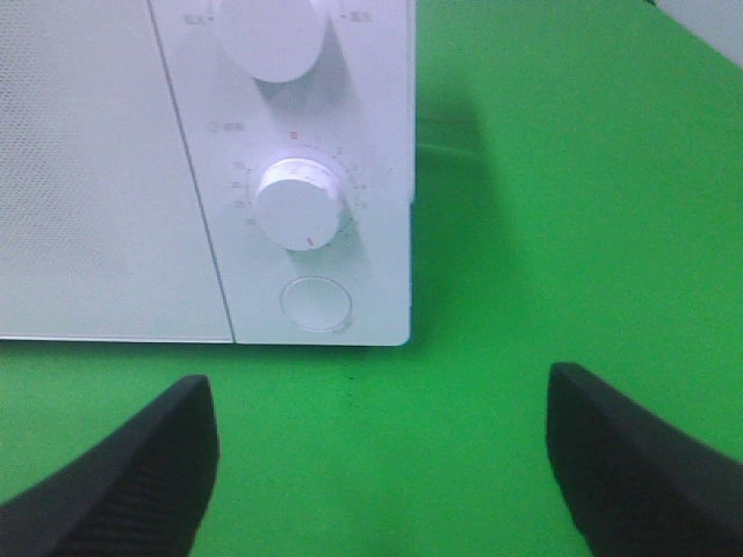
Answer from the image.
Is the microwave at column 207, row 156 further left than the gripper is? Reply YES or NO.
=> YES.
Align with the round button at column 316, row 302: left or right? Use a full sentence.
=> To grasp the round button at column 316, row 302, the jaws have to slide left.
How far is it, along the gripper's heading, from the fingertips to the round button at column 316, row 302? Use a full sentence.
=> Counting only the direction the gripper points, the round button at column 316, row 302 is ahead of the jaw tips by 16 cm.
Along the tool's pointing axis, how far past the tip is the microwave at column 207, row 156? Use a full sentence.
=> Measured along the approach axis, the fingertips are short of the microwave at column 207, row 156 by 14 cm.
